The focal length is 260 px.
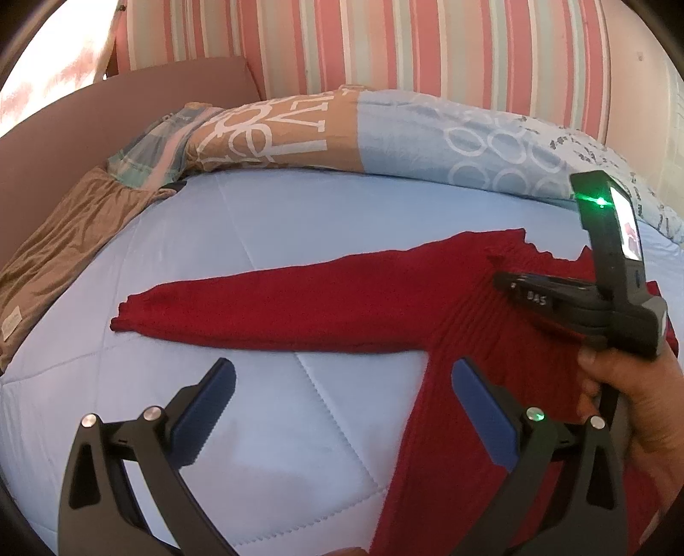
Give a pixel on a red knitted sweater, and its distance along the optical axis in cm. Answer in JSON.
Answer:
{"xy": [376, 312], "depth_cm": 25.0}

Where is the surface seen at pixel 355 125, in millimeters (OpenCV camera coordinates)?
(27, -343, 508)

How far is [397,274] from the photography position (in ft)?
0.962

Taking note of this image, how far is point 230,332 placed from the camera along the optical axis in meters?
0.238

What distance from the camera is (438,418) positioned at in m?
0.166

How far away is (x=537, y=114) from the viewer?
0.929 m

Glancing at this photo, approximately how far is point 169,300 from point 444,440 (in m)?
0.331

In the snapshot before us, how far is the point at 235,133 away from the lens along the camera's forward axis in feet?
1.919

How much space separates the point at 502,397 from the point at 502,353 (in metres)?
0.155

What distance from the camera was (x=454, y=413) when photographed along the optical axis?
0.166 metres

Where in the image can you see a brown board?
(85, 111)

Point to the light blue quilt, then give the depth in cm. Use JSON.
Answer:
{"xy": [265, 214], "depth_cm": 44.2}

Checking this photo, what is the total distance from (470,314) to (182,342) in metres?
0.298

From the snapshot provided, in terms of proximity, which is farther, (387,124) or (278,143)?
(278,143)

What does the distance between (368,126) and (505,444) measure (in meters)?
0.587

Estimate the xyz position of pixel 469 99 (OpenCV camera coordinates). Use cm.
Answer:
(67.6, -97.3, 103.9)

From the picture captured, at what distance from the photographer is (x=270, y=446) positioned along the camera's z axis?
0.164 metres

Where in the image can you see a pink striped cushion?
(385, 43)

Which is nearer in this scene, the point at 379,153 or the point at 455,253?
the point at 455,253

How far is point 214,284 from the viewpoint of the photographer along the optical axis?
30.1cm

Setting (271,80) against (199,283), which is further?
(271,80)

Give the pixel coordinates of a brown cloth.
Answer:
(64, 244)
